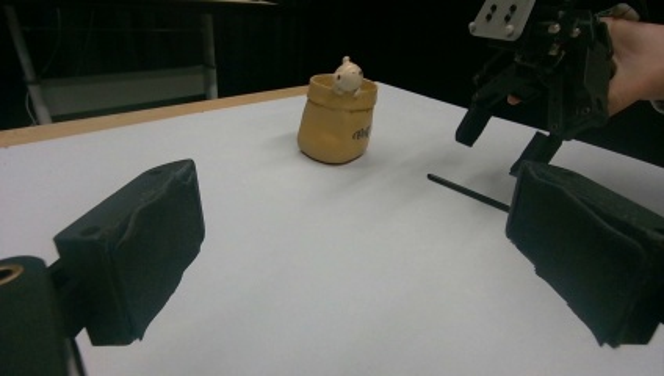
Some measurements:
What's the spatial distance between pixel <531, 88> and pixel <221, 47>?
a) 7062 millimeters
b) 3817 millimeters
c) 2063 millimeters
c
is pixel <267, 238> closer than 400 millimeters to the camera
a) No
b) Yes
b
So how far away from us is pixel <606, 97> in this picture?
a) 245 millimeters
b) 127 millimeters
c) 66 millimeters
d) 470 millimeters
a
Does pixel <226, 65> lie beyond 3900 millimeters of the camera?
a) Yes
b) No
b
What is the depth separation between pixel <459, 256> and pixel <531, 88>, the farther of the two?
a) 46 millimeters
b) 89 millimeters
a
